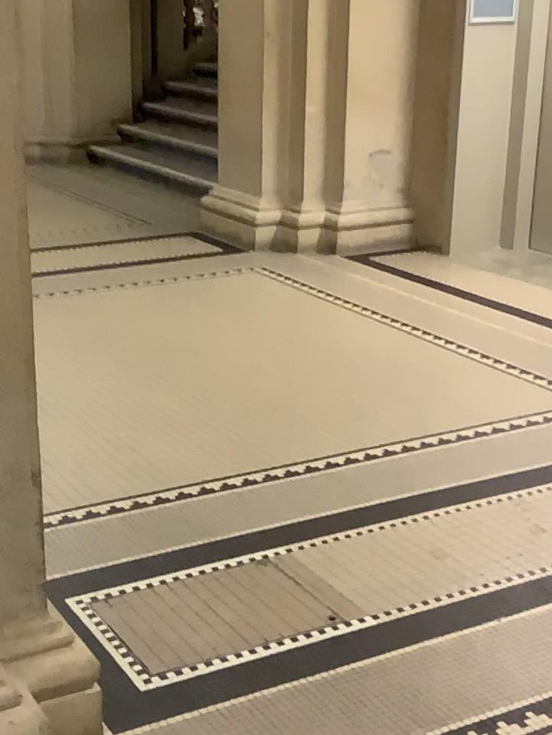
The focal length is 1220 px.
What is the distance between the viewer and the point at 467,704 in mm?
2761

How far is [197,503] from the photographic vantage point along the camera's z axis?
3.75 m

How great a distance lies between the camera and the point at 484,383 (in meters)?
4.88

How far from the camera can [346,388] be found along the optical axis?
479 centimetres

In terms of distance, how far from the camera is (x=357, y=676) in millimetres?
2877

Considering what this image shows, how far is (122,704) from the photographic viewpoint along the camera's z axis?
8.87 feet

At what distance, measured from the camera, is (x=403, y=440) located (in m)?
4.32

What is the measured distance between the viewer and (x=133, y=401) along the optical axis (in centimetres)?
462

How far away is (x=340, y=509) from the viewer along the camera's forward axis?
12.3 ft
